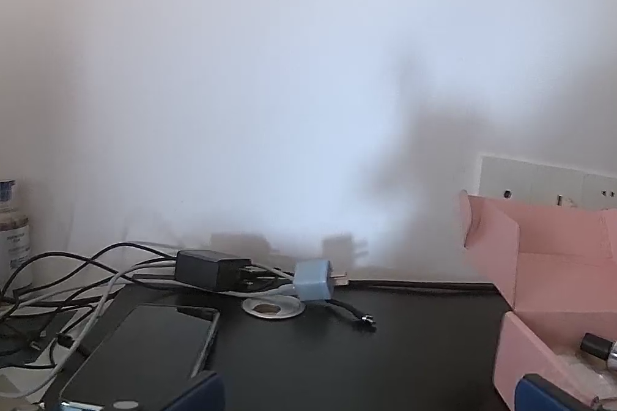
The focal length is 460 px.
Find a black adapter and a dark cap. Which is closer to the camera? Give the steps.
Black adapter: pixel (213, 271), depth ≈ 41.2 cm
Dark cap: pixel (594, 345), depth ≈ 30.2 cm
Depths: 30.2 < 41.2
Answer: dark cap
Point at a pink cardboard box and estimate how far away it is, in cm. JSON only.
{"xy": [573, 274], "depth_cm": 37.6}
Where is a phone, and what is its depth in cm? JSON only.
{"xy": [159, 348], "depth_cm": 28.9}
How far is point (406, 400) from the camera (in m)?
0.294
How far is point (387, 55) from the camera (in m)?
0.488
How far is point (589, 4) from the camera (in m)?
0.512
